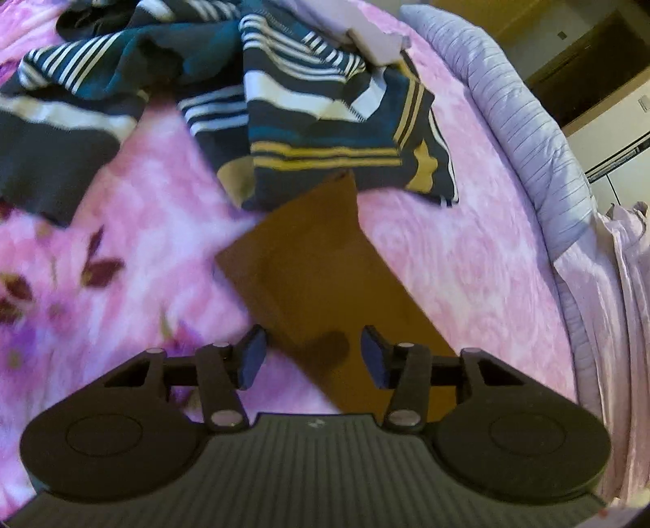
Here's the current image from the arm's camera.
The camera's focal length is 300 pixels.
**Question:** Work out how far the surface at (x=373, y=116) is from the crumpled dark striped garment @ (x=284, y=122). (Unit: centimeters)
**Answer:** 9

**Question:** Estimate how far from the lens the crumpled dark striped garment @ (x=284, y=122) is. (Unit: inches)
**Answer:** 6

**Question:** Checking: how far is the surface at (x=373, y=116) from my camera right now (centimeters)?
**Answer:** 22

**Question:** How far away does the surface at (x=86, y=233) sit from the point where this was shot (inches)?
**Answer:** 5

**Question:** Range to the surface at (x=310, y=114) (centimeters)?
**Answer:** 17

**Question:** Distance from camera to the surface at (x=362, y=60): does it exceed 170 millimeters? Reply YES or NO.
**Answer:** YES

